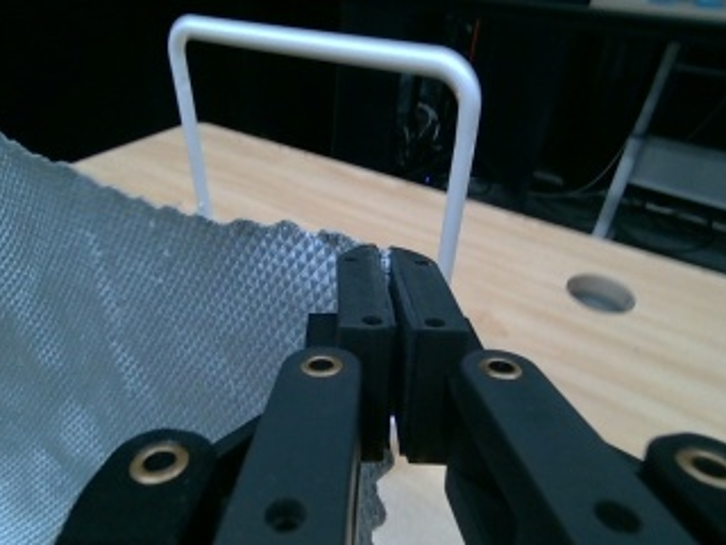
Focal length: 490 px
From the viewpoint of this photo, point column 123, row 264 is 16.4 cm away.
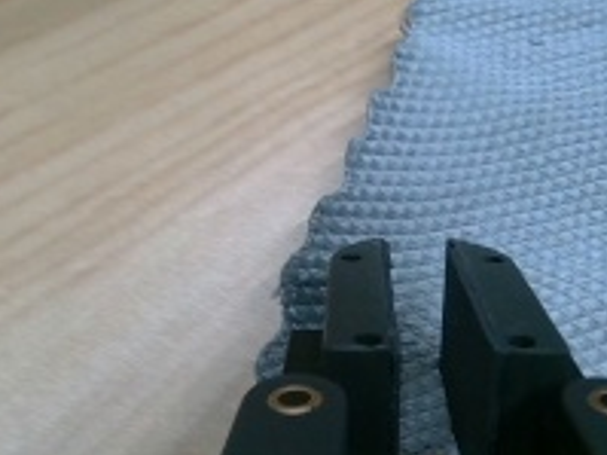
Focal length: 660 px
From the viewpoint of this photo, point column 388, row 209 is 10.8 cm away.
